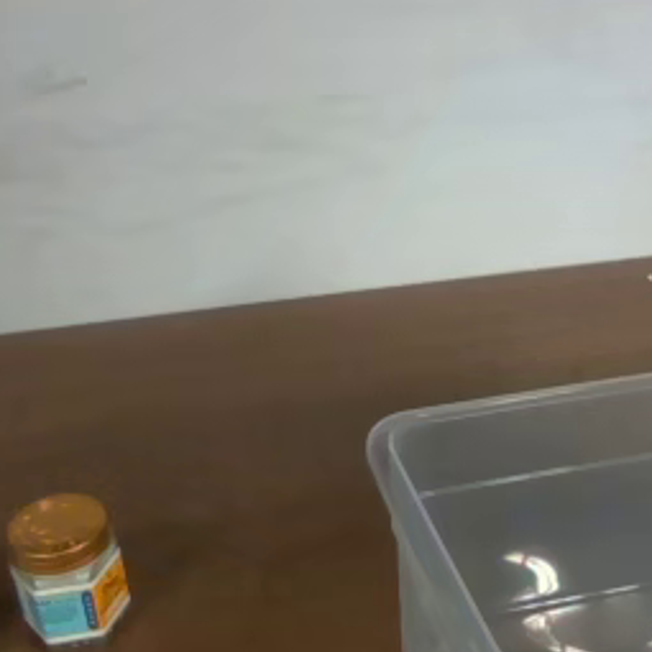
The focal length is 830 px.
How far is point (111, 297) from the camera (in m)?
0.61
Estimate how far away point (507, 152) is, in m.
0.61
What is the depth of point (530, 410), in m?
0.29
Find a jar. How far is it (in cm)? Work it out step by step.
Location: (67, 568)
Opposite edges: (49, 496), (85, 640)
Span in pixels = √((85 - 49)² + (640 - 496)²) = 148 px
Actual span ≈ 5.9 cm
Depth = focal length × actual span / span in pixels = 830 × 5.9 / 148 = 33.1 cm
